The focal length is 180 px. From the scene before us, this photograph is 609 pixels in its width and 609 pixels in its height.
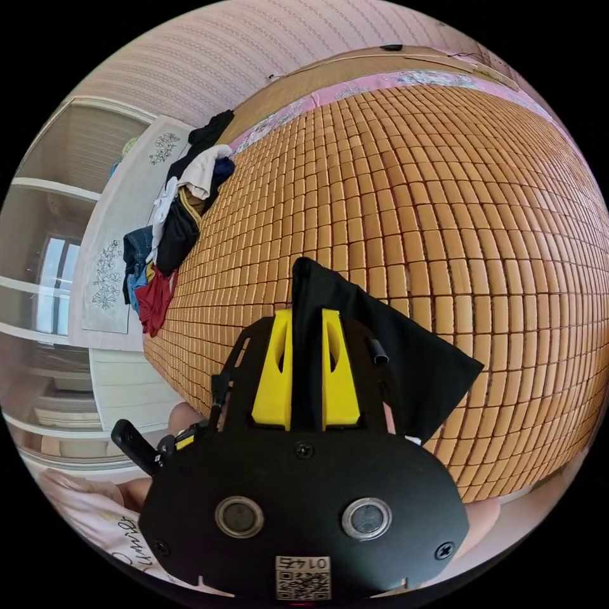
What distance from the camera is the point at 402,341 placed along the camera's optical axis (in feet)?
0.54

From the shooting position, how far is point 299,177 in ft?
0.94

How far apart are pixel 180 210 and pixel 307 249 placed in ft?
1.63

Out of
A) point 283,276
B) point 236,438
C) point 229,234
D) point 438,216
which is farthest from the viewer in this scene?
point 229,234

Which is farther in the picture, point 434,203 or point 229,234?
point 229,234

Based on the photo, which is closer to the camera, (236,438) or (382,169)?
(236,438)

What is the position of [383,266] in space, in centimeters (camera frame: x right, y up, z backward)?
(9.2, 5.2, -19.6)

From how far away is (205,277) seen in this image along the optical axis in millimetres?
407

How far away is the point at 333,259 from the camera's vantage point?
0.23m

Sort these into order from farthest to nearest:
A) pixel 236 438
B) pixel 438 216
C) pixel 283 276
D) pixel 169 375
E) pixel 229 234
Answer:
pixel 169 375, pixel 229 234, pixel 283 276, pixel 438 216, pixel 236 438

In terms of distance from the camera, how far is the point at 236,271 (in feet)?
1.11

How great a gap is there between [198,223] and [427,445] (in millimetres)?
722

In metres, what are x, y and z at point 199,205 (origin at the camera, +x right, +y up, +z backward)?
(-0.340, 0.334, -0.449)

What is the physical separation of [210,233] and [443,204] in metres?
0.52

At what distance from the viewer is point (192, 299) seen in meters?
0.43

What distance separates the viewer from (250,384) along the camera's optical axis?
0.226 ft

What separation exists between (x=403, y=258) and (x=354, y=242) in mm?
67

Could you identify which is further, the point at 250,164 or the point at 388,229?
the point at 250,164

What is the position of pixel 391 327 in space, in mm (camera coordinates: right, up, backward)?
(88, -18, -171)

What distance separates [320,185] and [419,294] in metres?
0.24

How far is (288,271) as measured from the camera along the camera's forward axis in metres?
0.28

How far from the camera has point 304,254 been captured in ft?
0.85

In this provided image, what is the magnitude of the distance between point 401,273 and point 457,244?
79 millimetres
